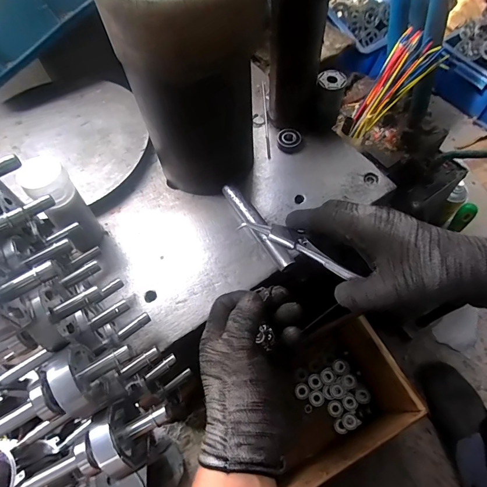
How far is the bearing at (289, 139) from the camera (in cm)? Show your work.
Edge pixels: (276, 141), (303, 141)
Physical size ~ 3.8 cm
Size in the image = 303 - 276 = 27 px
Focal length ~ 360 px
Depth = focal length * physical size / size in the image = 360 * 3.8 / 27 = 50.7 cm
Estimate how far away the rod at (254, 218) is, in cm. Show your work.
Edge pixels: (226, 185), (287, 266)
Physical size ~ 12.8 cm
Size in the image = sqrt((287 - 226)**2 + (266 - 185)**2) = 101 px
Depth = focal length * physical size / size in the image = 360 * 12.8 / 101 = 45.6 cm
